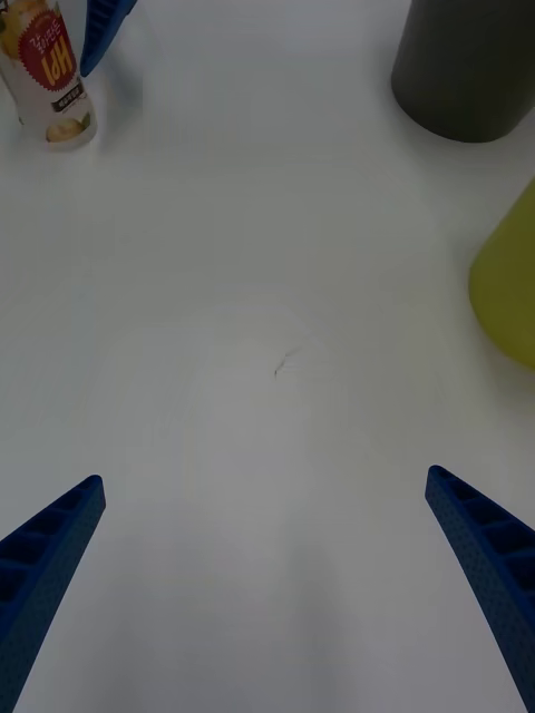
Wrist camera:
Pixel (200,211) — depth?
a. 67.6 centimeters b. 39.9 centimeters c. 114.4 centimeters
b. 39.9 centimeters

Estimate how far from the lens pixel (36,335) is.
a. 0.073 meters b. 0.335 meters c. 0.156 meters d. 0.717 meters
b. 0.335 meters

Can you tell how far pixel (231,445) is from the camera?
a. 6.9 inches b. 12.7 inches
b. 12.7 inches

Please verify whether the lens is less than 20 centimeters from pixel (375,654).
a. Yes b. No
b. No

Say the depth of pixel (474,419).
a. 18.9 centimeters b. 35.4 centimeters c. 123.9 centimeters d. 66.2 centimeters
b. 35.4 centimeters

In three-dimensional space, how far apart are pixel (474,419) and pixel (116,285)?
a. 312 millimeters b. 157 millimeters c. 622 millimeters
a. 312 millimeters

